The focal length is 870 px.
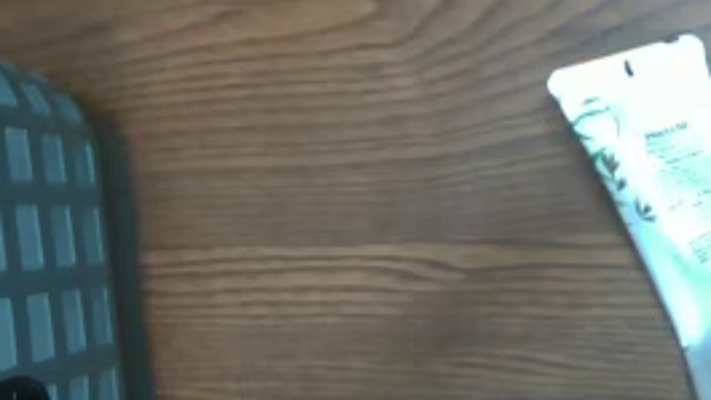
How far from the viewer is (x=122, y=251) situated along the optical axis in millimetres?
469

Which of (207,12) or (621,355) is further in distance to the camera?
(207,12)

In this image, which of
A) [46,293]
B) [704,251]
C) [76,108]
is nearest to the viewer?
[704,251]

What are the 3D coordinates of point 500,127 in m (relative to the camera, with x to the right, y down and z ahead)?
(0.069, -0.034, 0.407)

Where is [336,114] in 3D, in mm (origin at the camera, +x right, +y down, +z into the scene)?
(-8, -43, 438)

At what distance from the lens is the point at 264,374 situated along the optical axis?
17.69 inches

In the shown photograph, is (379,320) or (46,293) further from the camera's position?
(379,320)

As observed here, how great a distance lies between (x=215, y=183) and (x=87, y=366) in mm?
108

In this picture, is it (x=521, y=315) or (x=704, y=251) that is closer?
(x=704, y=251)

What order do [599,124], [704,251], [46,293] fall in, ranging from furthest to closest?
1. [46,293]
2. [599,124]
3. [704,251]

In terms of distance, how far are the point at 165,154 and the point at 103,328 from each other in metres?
0.098

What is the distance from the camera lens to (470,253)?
411mm

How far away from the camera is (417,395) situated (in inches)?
16.53

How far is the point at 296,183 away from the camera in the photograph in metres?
0.445

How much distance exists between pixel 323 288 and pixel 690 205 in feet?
0.608

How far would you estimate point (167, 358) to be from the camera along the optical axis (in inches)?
18.46

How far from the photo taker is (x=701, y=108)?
0.352m

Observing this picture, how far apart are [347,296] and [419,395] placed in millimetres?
58

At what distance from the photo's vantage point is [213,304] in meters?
0.461

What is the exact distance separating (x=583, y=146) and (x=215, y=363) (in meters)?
0.217

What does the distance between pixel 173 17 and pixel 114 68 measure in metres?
0.043

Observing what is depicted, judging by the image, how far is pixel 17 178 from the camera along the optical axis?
14.87 inches

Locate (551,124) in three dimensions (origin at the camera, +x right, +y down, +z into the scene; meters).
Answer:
(0.091, -0.035, 0.398)
